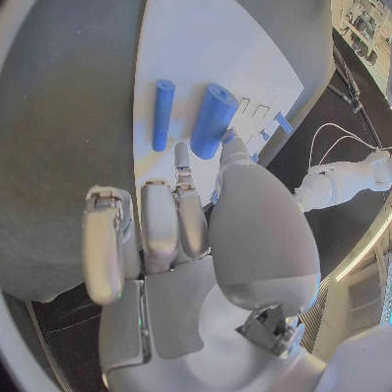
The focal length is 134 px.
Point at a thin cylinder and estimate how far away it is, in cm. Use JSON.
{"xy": [163, 114], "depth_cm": 9.1}
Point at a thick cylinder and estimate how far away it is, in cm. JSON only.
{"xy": [214, 120], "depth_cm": 11.5}
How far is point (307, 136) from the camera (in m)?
0.63
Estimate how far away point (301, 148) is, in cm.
66.6
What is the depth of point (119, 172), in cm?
12.1
